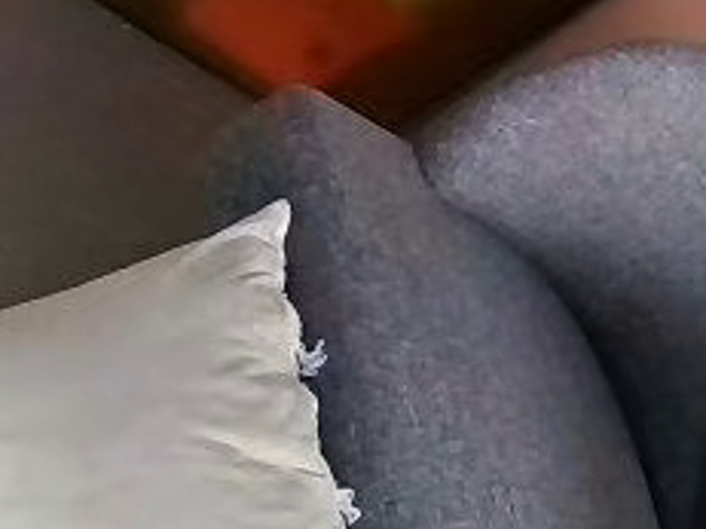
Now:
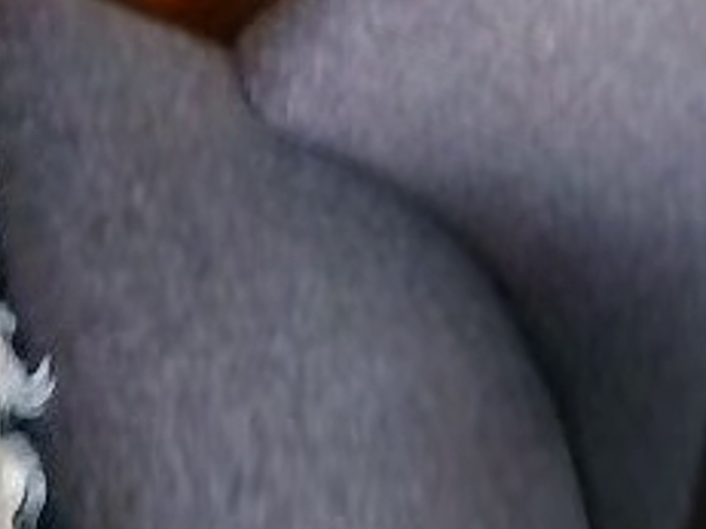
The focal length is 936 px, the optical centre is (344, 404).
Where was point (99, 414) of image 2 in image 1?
[361, 373]
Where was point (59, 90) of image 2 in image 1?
[330, 164]
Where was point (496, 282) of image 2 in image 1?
[584, 324]
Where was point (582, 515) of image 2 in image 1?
[652, 508]
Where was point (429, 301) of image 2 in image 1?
[543, 329]
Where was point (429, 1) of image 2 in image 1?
[561, 112]
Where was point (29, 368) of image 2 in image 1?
[308, 346]
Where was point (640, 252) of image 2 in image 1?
[700, 302]
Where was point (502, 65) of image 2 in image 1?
[606, 158]
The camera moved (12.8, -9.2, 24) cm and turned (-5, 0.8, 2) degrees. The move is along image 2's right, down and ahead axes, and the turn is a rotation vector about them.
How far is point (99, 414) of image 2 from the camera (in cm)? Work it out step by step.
Match in image 1: (361, 373)
Lens distortion: small
Corrected for the turn = (361, 373) rotated by (5, -0.8, -2) degrees = (345, 290)
Disparity in x = 345 - 99 = 246 px
Pixels from centre = 345 - 344 = 1 px
Depth = (focal length · move right - pixels from centre · move ahead) / disparity = (936 · 12.8 - 1 · 24) / 246 = (11980.8 - 24) / 246 = 11956.8 / 246 = 48.6 cm
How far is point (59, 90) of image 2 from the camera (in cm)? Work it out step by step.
Match in image 1: (330, 164)
Lens distortion: small
Corrected for the turn = (330, 164) rotated by (5, -0.8, -2) degrees = (306, 76)
Disparity in x = 306 - 59 = 247 px
Pixels from centre = 306 - 344 = -38 px
Depth = (focal length · move right - pixels from centre · move ahead) / disparity = (936 · 12.8 - (-38) · 24) / 247 = (11980.8 - (-912)) / 247 = 12892.8 / 247 = 52.2 cm
